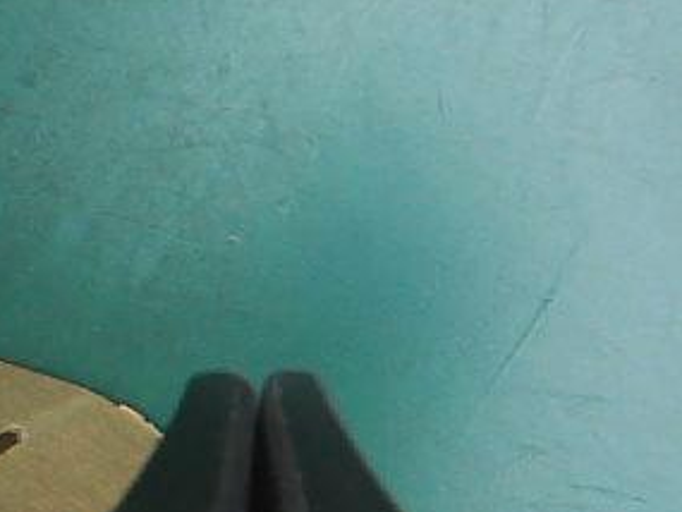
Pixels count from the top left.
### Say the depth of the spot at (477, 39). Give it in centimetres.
About 28.7 cm

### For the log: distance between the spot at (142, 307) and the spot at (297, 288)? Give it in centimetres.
About 3.9 cm

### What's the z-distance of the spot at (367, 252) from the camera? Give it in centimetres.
About 29.2 cm

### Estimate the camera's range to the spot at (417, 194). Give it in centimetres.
About 29.0 cm

